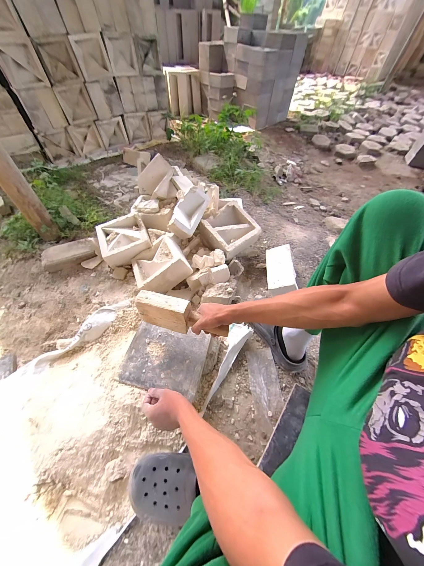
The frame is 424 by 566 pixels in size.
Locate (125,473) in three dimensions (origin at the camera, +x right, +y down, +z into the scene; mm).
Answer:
(-208, 456, 473)

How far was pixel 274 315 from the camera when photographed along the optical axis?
0.42 m

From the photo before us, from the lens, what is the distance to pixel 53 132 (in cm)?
129.7

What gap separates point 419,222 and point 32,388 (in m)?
0.99

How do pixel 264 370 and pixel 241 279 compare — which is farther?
pixel 241 279

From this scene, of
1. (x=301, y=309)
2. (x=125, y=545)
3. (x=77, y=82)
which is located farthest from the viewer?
(x=77, y=82)

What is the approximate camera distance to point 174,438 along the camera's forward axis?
52.7cm

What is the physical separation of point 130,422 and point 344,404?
49.6cm

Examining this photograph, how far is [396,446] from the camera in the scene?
21.5 cm

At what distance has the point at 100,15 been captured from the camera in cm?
103.1

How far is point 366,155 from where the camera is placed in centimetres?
207.4

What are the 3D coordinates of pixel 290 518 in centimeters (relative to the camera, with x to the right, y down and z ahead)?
(7.4, 22.1, 18.6)

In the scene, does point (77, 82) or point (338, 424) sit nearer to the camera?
point (338, 424)

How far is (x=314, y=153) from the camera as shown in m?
2.16

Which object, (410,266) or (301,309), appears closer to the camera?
(410,266)

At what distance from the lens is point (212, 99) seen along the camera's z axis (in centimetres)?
212.2

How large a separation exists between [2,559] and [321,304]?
827 millimetres

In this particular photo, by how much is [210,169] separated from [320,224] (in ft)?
2.73

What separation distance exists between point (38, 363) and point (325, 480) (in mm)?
801

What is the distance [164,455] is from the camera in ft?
1.55

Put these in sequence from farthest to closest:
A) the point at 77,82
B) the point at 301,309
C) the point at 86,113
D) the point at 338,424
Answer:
the point at 86,113
the point at 77,82
the point at 301,309
the point at 338,424

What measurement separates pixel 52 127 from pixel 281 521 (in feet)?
6.47

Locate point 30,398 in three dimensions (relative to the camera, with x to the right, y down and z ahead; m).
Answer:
(-0.521, 0.332, 0.568)
